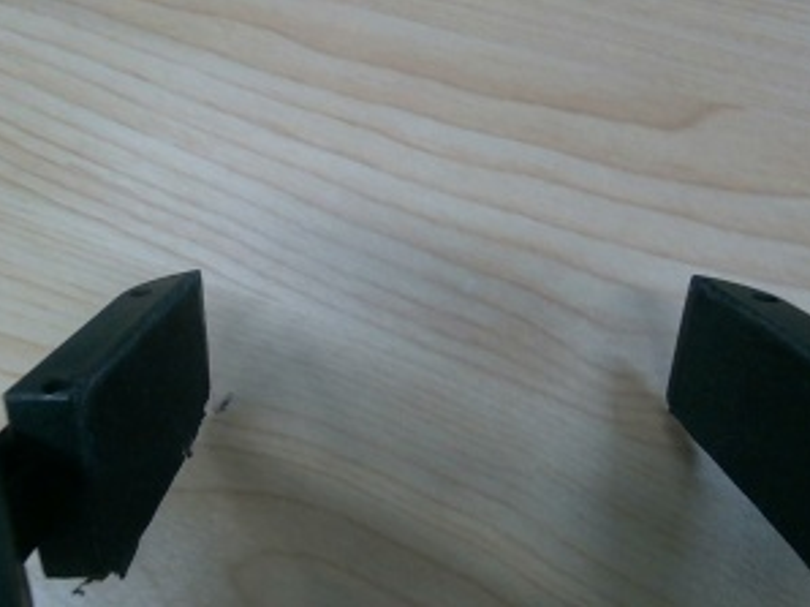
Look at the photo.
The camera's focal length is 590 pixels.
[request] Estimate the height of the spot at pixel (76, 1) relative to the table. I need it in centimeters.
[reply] 0.0 centimeters
